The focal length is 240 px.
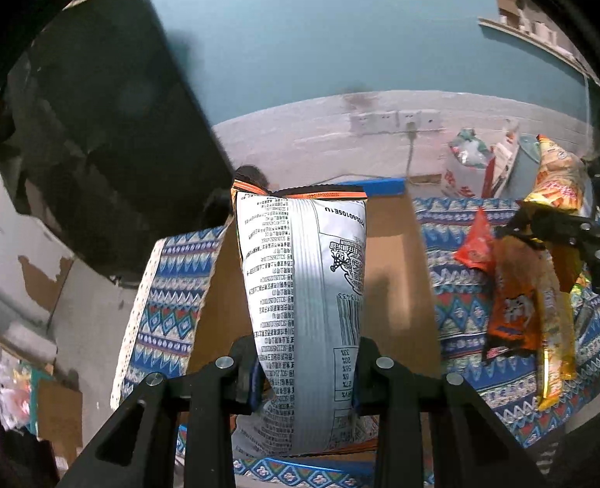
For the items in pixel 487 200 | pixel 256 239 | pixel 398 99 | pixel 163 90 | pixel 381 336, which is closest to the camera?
pixel 256 239

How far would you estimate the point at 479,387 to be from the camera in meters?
0.180

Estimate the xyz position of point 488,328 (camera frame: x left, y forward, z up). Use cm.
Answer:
(-24.0, 21.7, -10.4)

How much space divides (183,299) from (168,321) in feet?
0.172

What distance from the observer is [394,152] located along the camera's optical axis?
0.826 metres

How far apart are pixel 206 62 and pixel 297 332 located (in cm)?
86.7

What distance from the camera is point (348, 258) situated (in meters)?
0.097

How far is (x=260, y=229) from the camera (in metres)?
0.098

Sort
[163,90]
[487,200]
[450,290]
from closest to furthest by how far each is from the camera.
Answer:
1. [450,290]
2. [487,200]
3. [163,90]

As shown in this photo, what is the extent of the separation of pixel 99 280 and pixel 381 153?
1730 millimetres

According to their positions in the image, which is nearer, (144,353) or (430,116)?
(144,353)

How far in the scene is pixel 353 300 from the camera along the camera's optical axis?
0.088 meters

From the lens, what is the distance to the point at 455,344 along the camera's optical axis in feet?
0.725

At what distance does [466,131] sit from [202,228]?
3.210 feet

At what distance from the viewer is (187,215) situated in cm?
67.3

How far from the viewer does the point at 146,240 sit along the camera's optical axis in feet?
1.822

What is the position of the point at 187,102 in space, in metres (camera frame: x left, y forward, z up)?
(0.373, 0.626, 0.475)

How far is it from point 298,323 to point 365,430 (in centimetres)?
5.4

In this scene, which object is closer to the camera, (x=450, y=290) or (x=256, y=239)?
(x=256, y=239)

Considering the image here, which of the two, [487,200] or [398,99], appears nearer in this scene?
[487,200]

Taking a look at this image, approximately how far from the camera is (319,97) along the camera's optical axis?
2.262 feet

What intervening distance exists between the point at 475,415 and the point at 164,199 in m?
0.706

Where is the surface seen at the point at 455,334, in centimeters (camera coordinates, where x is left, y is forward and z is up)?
(-18.9, 22.7, -10.7)
